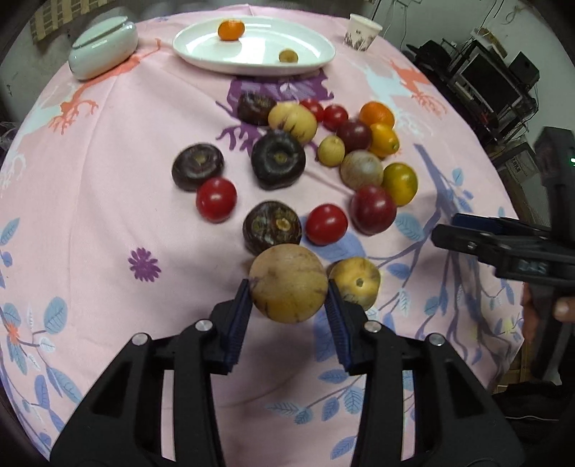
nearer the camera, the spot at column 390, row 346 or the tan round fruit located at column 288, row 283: the spot at column 390, row 346
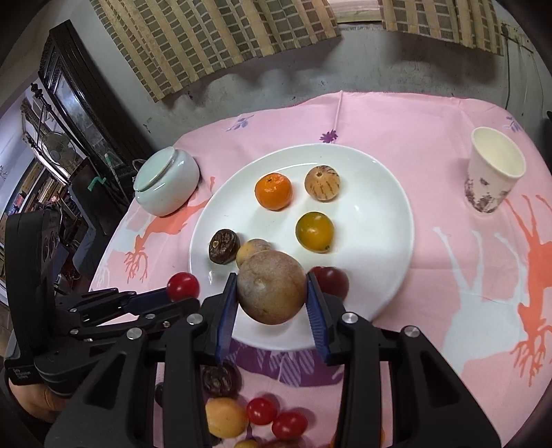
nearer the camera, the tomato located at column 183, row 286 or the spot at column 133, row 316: the tomato located at column 183, row 286
